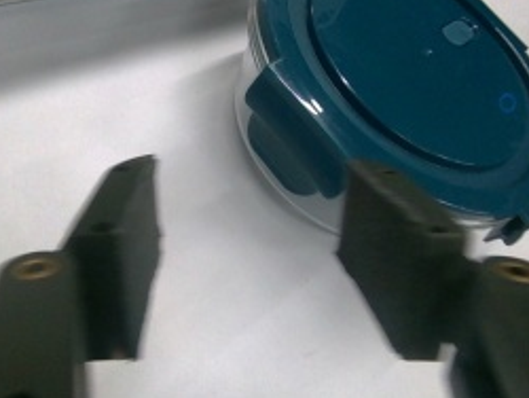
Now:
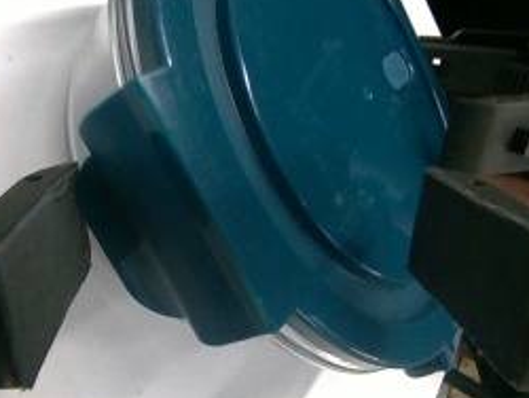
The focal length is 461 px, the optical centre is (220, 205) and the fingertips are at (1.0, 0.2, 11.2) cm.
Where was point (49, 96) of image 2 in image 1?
[223, 109]
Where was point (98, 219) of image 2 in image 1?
[267, 152]
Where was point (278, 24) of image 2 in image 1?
[350, 24]
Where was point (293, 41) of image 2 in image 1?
[363, 31]
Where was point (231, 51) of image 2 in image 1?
[318, 45]
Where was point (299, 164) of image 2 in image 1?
[373, 95]
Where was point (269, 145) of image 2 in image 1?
[351, 90]
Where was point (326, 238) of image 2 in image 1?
[400, 136]
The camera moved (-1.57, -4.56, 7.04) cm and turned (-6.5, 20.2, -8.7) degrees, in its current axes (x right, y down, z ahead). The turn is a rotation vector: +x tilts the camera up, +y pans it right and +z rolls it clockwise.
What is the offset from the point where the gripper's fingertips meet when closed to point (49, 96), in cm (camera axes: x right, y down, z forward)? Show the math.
Match in image 1: (223, 109)
Lens distortion: small
Without the rotation = (223, 109) rotated by (6.5, -20.2, 8.7) degrees = (72, 34)
Parallax in y = 34 - 96 = -62 px
Pixels from centre = 34 - 205 = -171 px
Depth = (focal length * move down - pixels from centre * move ahead) / parallax = (461 * (-4.56) - (-171) * 7.04) / (-62) = (-2102.16 - (-1203.84)) / (-62) = -898.32 / (-62) = 14.5 cm
Right of the camera = (x - centre x) * depth / focal length = (49 - 220) * 14.5 / 461 = -5.4 cm
Down from the camera = (y - centre y) * depth / focal length = (96 - 205) * 14.5 / 461 = -3.4 cm
Offset = (right, down, depth) - fingertips = (-5.4, -3.4, 14.5) - (1.0, 0.2, 11.2) = (-6.4, -3.6, 3.3) cm
Between the fingers? no
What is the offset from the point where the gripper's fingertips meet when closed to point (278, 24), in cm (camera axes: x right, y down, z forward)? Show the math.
Match in image 1: (350, 24)
Lens distortion: small
Without the rotation = (350, 24) rotated by (6.5, -20.2, 8.7) degrees = (217, -20)
Parallax in x = 217 - 278 = -61 px
Pixels from centre = 217 - 220 = -3 px
Depth = (focal length * move right - pixels from centre * move ahead) / parallax = (461 * (-1.57) - (-3) * 7.04) / (-61) = (-723.77 - (-21.12)) / (-61) = -702.65 / (-61) = 11.5 cm
Right of the camera = (x - centre x) * depth / focal length = (278 - 220) * 11.5 / 461 = 1.4 cm
Down from the camera = (y - centre y) * depth / focal length = (24 - 205) * 11.5 / 461 = -4.5 cm
Offset = (right, down, depth) - fingertips = (1.4, -4.5, 11.5) - (1.0, 0.2, 11.2) = (0.4, -4.7, 0.3) cm
Between the fingers? no
